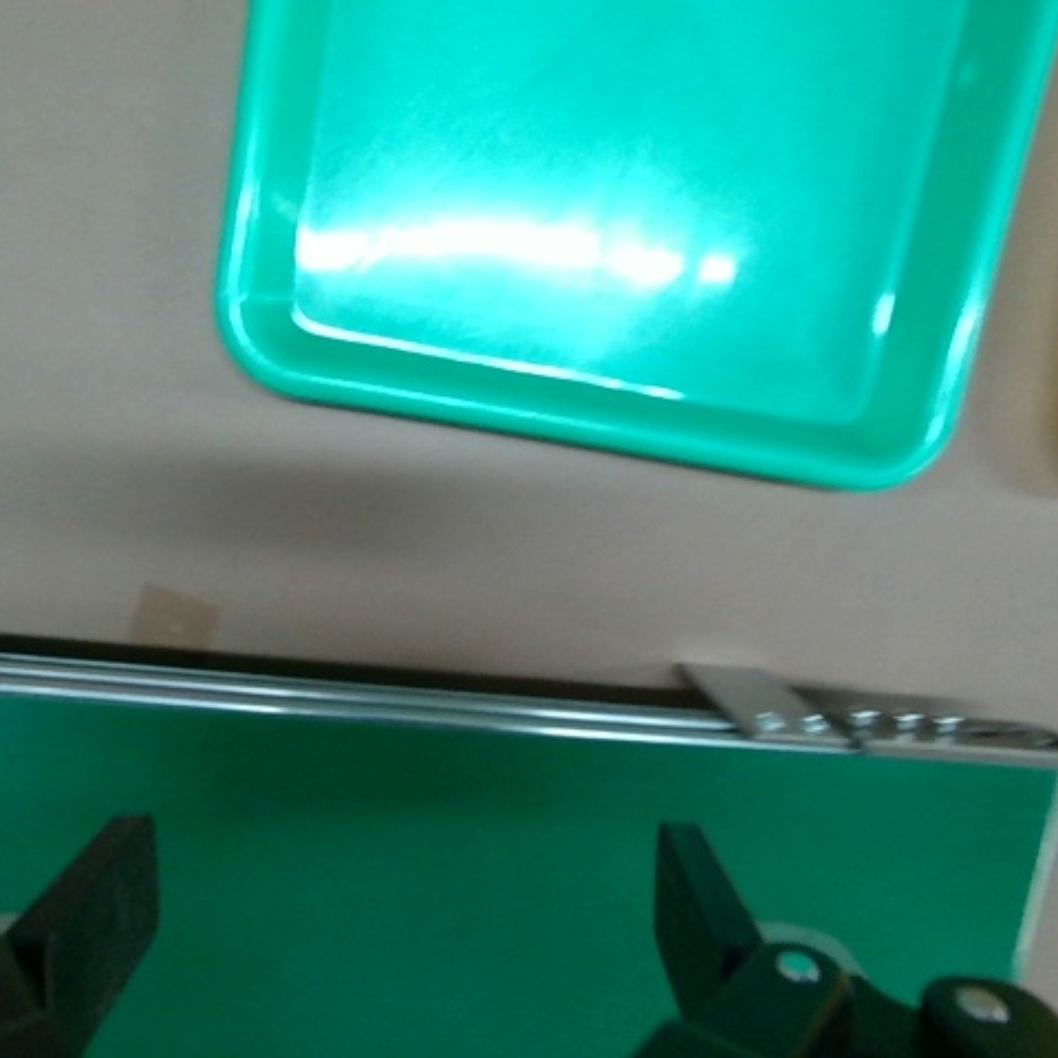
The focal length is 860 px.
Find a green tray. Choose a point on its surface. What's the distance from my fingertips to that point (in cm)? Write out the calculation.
Where the fingertips would meet: at (414, 843), depth ≈ 16.4 cm
Green tray: at (668, 230), depth ≈ 29.8 cm
Forward = object depth - fingertip depth = 29.8 - 16.4 = 13.4 cm
Right of the fingertips ≈ 8.0 cm
Down from the fingertips ≈ -16.6 cm
Distance = √(forward² + right² + down²) = √(13.4² + 8.0² + (-16.6)²) = 22.8 cm
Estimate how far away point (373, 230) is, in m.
0.293
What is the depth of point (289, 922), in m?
0.261
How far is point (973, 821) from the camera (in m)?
0.272
